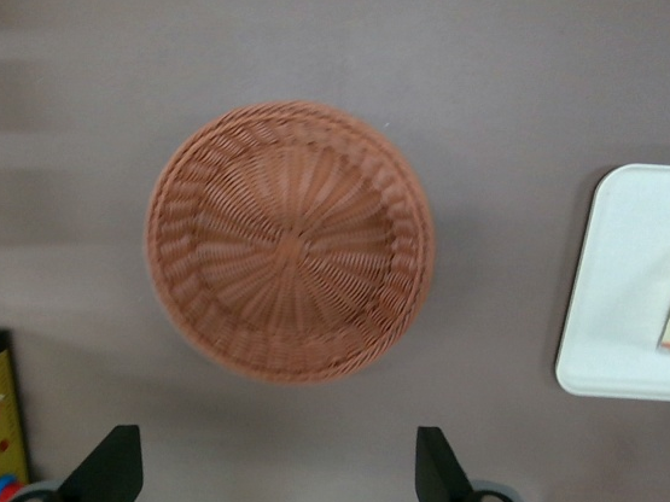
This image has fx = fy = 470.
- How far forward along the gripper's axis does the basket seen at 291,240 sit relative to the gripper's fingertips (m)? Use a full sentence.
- In the gripper's forward direction, the gap from the tips to the basket seen at 291,240 measures 0.361m.
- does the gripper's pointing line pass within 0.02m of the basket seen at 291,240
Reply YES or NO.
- NO.
